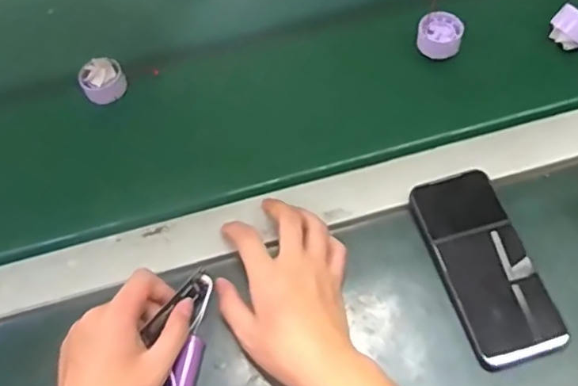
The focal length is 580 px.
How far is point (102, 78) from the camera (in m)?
0.64
